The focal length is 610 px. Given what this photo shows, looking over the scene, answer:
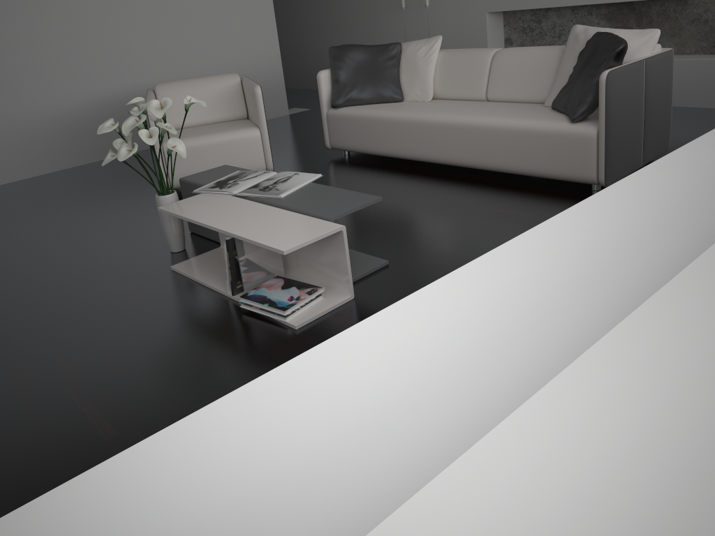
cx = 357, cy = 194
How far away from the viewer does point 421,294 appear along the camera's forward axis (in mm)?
538

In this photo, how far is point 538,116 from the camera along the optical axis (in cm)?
350

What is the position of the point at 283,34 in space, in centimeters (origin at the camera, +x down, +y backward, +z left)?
(-232, -894, 108)

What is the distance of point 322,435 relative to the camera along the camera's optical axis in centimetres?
38

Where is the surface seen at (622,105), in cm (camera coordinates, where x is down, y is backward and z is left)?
(-46, -318, -137)

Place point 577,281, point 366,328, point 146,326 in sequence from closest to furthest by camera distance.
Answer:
point 366,328
point 577,281
point 146,326

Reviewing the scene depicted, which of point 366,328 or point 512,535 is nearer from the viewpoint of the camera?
point 512,535

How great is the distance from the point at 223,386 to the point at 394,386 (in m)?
1.68

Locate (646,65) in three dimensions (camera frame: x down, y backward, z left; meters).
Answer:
(-0.70, -3.34, -1.57)

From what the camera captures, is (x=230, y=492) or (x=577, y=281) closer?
(x=230, y=492)

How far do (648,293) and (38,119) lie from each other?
5.61m

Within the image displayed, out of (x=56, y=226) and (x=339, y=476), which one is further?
(x=56, y=226)

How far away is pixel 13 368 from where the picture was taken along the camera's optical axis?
2.22 meters

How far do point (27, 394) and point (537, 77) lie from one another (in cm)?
327

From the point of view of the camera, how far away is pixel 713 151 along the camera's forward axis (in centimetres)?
85

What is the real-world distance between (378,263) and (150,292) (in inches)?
40.0

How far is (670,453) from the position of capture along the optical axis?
252 mm

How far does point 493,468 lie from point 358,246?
2.72 meters

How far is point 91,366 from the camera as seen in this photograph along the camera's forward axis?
2174 millimetres

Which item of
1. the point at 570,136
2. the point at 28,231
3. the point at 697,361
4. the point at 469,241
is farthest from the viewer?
the point at 28,231

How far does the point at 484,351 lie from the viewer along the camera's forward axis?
17.5 inches

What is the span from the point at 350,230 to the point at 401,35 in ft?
15.0

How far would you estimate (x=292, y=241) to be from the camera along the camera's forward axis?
2241mm
